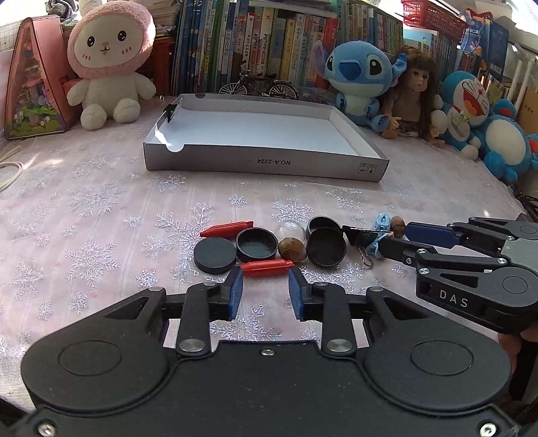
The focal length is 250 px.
| the black disc near x=215, y=254 grip opening (centimeters) | 3.2 |
| straight-line distance the grey cardboard tray near x=214, y=132 to the black disc near x=215, y=254 (centimeters) | 23.2 |
